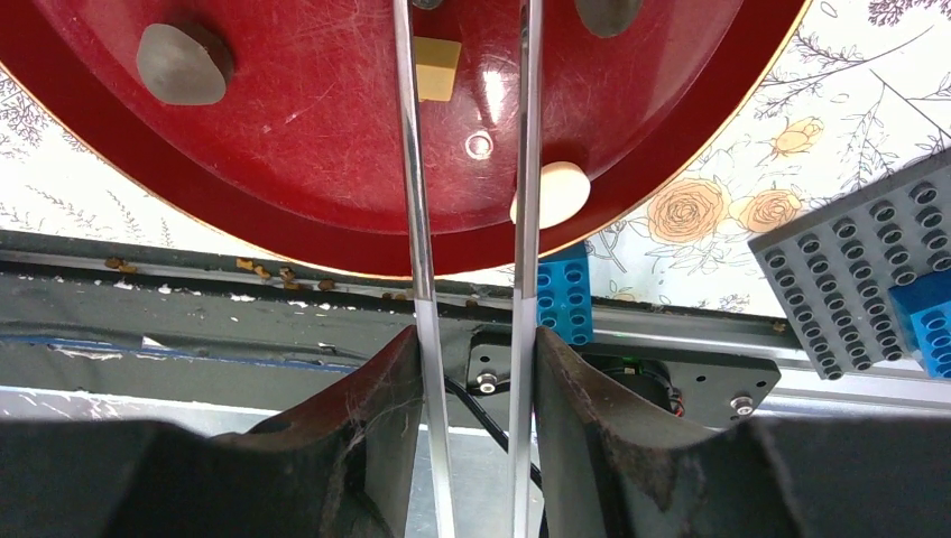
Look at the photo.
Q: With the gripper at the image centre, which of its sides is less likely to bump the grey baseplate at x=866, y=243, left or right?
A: left
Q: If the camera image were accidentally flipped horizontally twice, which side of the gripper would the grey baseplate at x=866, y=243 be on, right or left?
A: right
